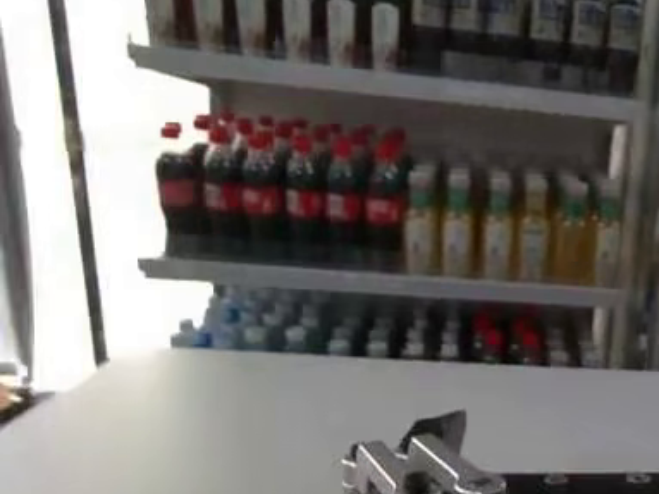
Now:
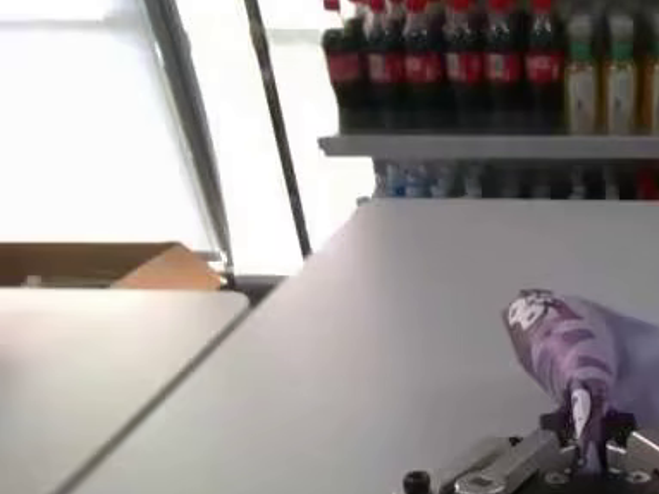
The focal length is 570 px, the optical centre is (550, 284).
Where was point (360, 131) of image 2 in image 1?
[187, 256]
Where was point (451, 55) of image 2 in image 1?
[291, 191]
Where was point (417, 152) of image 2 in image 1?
[245, 280]
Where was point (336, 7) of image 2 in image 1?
[175, 135]
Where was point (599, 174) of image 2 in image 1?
[442, 309]
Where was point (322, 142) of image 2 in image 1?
[142, 263]
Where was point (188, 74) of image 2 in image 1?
[13, 173]
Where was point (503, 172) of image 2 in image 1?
[346, 302]
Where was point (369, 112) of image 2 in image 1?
[199, 238]
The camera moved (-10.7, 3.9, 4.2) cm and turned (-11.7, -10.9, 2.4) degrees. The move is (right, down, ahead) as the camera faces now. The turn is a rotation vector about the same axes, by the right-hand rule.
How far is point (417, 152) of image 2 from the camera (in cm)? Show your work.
Match in image 1: (245, 280)
Lens distortion: small
Without the rotation = (245, 280) rotated by (11.7, 10.9, -2.4) degrees = (367, 176)
Shift in x = 367 − 417 = -50 px
Pixels from centre = 367 − 550 = -183 px
Depth = (focal length × move right − pixels from centre × move ahead) / shift = (570 × (-10.7) − (-183) × 4.2) / (-50) = (-6099 − (-768.6)) / (-50) = -5330.4 / (-50) = 106.6 cm
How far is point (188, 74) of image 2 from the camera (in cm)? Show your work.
Match in image 1: (13, 173)
Lens distortion: small
Without the rotation = (13, 173) rotated by (11.7, 10.9, -2.4) degrees = (161, 90)
Shift in x = 161 − 188 = -27 px
Pixels from centre = 161 − 550 = -389 px
Depth = (focal length × move right − pixels from centre × move ahead) / shift = (570 × (-10.7) − (-389) × 4.2) / (-27) = (-6099 − (-1633.8)) / (-27) = -4465.2 / (-27) = 165.4 cm
